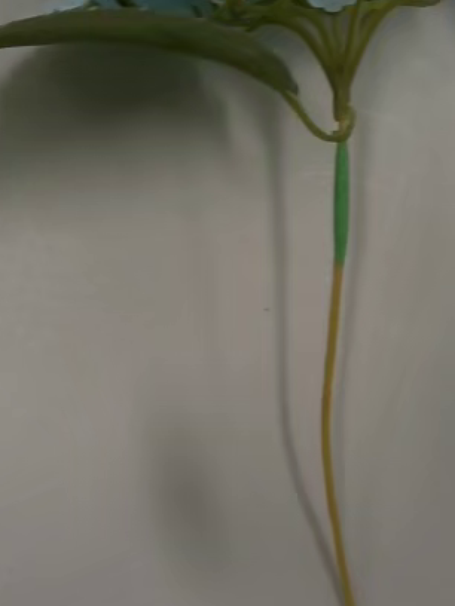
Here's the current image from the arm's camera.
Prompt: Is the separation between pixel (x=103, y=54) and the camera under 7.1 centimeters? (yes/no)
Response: No

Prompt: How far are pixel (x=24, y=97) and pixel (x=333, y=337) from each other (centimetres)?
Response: About 12.3 centimeters

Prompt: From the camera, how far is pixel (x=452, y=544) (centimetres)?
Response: About 20.0 centimeters

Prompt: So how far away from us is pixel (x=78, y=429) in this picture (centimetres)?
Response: About 18.5 centimeters

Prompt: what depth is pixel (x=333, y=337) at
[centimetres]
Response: About 19.0 centimeters

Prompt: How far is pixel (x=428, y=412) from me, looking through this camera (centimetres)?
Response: About 19.6 centimeters

